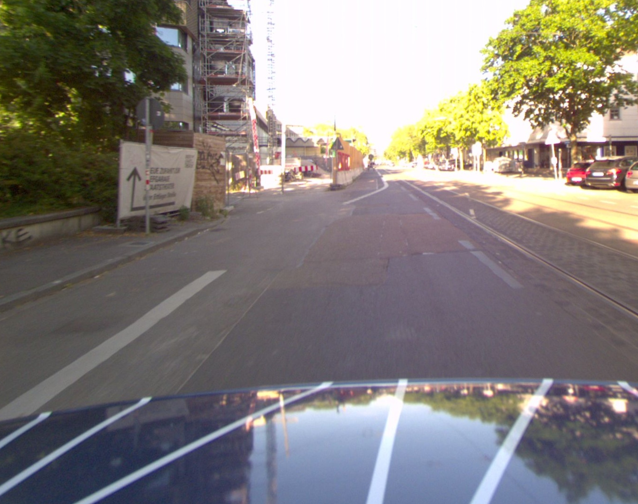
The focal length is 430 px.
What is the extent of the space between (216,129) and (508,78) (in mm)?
28283

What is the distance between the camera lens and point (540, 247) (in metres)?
7.70

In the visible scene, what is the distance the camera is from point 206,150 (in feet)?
45.8

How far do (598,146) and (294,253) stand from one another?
4063 cm

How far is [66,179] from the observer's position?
1014 centimetres

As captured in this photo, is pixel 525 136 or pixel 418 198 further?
pixel 525 136

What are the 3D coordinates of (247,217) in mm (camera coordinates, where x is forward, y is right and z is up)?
(14578, -2123, 1209)

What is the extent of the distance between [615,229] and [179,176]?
444 inches

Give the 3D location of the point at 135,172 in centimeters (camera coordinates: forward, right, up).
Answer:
(1055, -399, 190)

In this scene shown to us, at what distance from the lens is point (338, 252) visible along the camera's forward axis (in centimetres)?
830

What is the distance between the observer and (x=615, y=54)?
1806 cm

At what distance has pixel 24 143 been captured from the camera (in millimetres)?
9683

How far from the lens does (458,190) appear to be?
2261 centimetres

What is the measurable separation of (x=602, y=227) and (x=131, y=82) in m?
13.9

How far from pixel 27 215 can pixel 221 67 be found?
27.6m

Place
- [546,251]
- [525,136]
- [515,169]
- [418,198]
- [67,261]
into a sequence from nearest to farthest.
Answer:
1. [546,251]
2. [67,261]
3. [418,198]
4. [515,169]
5. [525,136]

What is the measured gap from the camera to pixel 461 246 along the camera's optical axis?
8275 mm

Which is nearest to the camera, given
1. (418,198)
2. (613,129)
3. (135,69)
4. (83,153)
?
(83,153)

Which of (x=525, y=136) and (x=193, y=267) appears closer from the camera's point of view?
(x=193, y=267)

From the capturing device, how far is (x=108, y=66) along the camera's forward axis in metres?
9.77

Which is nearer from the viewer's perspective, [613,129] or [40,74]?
[40,74]

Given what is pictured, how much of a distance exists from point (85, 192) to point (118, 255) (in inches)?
99.7

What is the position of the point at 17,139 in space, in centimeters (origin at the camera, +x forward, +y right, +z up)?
(1019, -617, 250)
